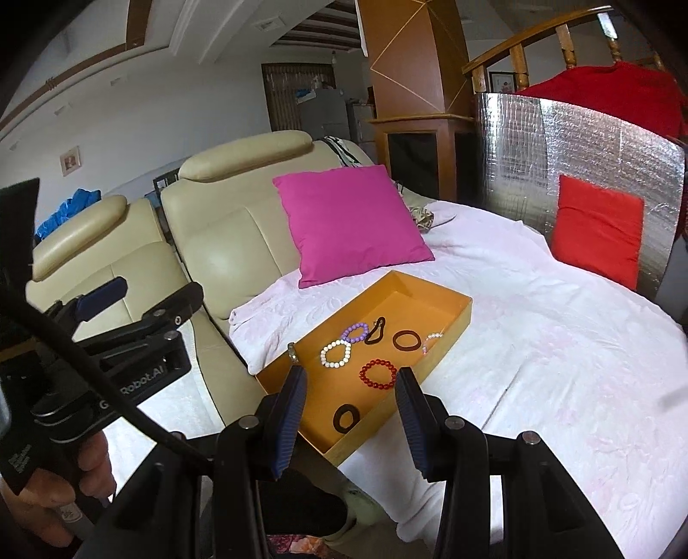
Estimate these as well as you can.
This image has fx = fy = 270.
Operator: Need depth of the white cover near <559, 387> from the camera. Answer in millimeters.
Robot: 325 mm
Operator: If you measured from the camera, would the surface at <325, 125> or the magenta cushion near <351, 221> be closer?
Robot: The magenta cushion near <351, 221>
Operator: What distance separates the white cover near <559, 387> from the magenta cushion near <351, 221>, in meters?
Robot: 0.640 m
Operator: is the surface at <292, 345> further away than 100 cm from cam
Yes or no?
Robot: No
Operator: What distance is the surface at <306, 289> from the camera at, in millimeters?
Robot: 718 mm
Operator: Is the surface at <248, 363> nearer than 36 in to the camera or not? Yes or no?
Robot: Yes
